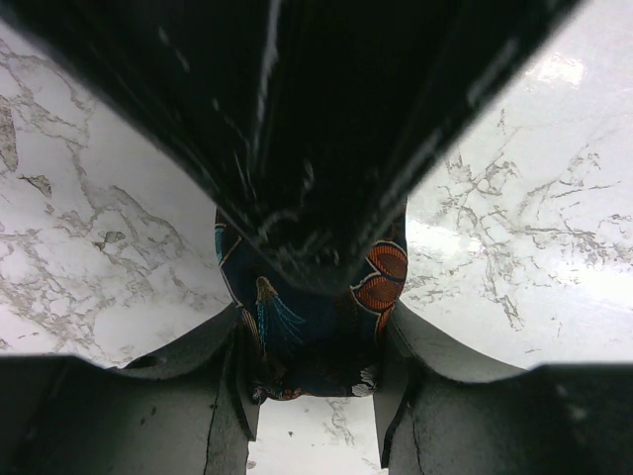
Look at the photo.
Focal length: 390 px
(1) How distant is the fabric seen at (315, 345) from the gripper fingertips? Report lengths in cm. Number only.
Solution: 4.9
